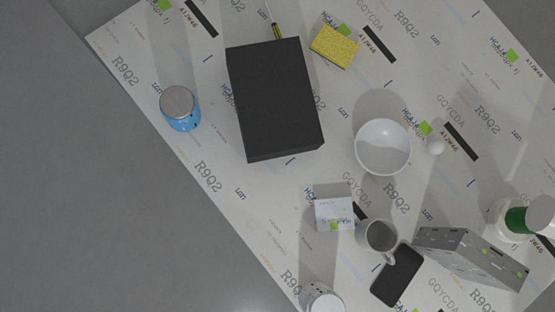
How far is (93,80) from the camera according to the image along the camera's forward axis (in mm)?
1825

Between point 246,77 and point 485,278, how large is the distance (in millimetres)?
648

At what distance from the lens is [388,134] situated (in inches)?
39.29

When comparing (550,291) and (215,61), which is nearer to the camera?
(215,61)

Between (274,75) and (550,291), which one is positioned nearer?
(274,75)

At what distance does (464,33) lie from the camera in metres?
1.07

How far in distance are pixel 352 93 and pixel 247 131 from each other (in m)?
0.30

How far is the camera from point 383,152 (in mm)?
999

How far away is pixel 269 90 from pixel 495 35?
0.65m

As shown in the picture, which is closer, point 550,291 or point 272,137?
point 272,137

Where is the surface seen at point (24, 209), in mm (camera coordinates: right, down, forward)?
(-1060, 224, 1713)

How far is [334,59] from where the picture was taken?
1.00m

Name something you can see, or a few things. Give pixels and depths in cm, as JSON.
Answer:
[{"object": "screwdriver", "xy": [273, 24], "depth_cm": 101.1}, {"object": "sponge", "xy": [334, 46], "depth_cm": 100.7}, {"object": "mug", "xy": [378, 237], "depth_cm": 96.5}, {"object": "phone", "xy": [397, 275], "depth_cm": 95.2}]

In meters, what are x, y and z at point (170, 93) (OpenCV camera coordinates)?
(-0.220, -0.128, 0.844)

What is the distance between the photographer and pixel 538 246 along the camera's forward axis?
1.00 meters

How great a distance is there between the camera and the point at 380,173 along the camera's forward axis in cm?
96.1

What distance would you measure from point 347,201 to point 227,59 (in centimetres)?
42.2

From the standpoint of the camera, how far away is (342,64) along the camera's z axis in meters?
1.00
